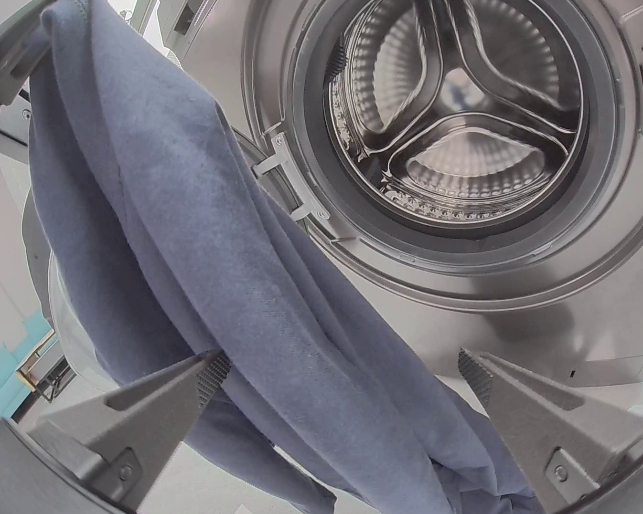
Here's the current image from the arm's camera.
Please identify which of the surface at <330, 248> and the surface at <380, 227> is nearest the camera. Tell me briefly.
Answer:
That would be the surface at <380, 227>.
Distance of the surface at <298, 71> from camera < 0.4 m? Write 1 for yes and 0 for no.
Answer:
1
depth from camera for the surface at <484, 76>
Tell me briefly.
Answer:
0.297 m.
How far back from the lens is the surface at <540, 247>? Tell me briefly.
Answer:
It's roughly 0.190 m from the lens.
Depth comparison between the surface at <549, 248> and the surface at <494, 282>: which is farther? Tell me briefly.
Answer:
The surface at <494, 282> is farther.
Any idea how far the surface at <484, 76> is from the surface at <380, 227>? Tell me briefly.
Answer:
It's about 0.328 m.
